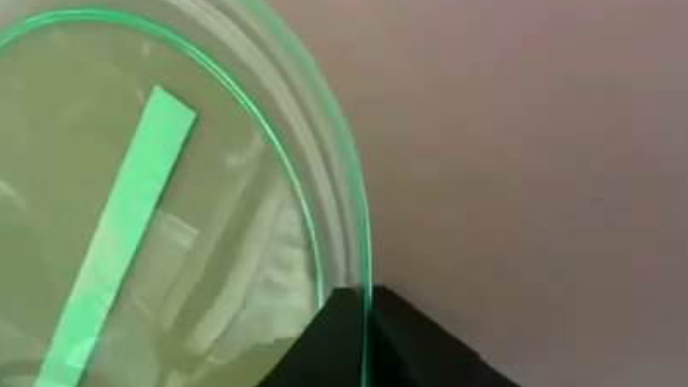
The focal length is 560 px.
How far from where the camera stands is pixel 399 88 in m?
0.10

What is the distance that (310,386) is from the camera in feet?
0.21

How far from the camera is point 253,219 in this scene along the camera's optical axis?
11.3 centimetres

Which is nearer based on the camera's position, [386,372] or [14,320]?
[386,372]

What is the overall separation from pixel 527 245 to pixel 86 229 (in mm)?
98

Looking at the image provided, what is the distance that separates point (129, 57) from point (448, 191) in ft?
0.24

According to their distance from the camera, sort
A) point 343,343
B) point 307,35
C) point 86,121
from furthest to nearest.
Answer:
point 86,121 > point 307,35 > point 343,343

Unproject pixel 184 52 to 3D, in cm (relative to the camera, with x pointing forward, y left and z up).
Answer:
(11.2, 3.3, 2.9)

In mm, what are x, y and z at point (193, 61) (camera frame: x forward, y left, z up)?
(112, 31, 27)

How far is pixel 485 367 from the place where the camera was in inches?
2.87

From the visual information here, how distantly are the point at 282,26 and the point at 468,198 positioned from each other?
0.151 feet

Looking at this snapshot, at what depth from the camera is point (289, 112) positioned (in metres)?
0.11

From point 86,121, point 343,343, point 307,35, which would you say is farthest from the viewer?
point 86,121

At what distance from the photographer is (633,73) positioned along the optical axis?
0.285 ft

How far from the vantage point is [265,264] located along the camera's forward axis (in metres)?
0.11

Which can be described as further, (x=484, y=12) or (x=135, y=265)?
(x=135, y=265)

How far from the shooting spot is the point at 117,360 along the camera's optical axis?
0.434ft

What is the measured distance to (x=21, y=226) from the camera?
13.6cm

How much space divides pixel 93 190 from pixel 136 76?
0.03m

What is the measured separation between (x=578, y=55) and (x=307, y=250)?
58 mm

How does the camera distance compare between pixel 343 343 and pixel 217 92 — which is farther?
pixel 217 92

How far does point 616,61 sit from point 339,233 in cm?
5.4

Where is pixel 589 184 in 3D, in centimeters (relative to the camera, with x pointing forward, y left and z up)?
(9.2, -3.9, 0.1)
